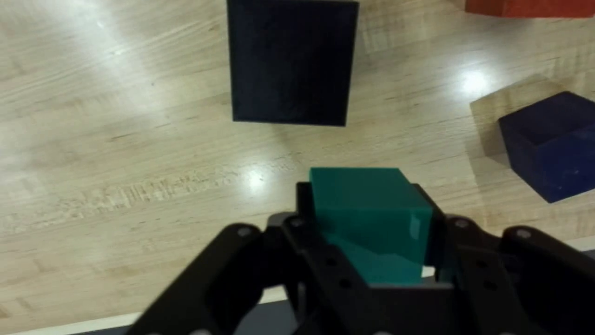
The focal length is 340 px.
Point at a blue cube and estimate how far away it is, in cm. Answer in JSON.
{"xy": [553, 144], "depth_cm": 21.4}
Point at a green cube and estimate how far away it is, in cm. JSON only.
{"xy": [372, 223], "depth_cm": 13.3}
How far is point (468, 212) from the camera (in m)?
0.309
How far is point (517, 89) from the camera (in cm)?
25.5
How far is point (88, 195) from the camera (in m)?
0.317
